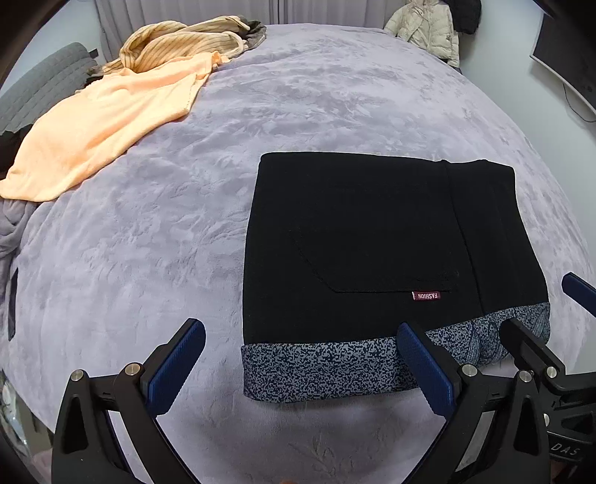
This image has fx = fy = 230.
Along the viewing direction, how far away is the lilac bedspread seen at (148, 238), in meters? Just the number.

0.227

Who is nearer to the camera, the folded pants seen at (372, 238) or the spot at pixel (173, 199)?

folded pants seen at (372, 238)

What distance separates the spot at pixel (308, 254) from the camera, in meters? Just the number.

0.154

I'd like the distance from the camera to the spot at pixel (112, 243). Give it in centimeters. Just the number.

22.7

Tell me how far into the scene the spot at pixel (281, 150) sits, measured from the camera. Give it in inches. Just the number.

11.1

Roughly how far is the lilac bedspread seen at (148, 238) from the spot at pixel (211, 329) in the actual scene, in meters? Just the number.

0.138

